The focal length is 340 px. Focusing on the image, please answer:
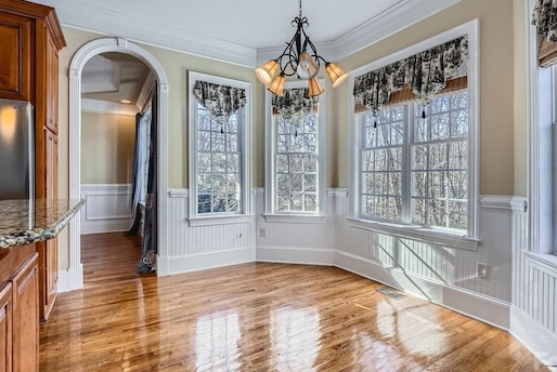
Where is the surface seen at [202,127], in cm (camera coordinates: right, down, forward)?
(-94, -73, 432)

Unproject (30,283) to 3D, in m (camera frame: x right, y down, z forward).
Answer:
(-1.07, 0.43, 1.56)

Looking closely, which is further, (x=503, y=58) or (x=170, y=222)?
(x=170, y=222)

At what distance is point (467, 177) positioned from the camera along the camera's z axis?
2.78 meters

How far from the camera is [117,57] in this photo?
4.61 m

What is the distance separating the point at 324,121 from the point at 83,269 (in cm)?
353

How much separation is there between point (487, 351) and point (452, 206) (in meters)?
1.22

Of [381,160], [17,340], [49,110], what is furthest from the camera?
[381,160]

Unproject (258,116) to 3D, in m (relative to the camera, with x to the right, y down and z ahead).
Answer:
(-0.26, -0.94, 4.60)

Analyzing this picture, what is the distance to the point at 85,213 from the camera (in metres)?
7.06

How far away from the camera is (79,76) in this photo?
3.63 metres

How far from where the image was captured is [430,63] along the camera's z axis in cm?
300

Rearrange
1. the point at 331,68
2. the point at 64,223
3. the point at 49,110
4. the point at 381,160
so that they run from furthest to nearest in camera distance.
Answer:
the point at 381,160 → the point at 49,110 → the point at 331,68 → the point at 64,223

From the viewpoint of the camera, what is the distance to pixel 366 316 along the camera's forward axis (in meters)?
2.81

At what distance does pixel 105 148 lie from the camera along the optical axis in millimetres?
7300

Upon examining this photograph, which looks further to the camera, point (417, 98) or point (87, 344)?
point (417, 98)

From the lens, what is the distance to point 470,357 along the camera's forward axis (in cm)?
214

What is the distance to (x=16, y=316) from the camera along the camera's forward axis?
1.34 metres

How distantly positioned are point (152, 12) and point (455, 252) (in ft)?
12.4

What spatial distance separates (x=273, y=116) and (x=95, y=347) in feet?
10.4

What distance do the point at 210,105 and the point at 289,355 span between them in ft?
10.0

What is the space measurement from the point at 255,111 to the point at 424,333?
3.28 meters

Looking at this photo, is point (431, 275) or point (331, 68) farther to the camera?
point (431, 275)
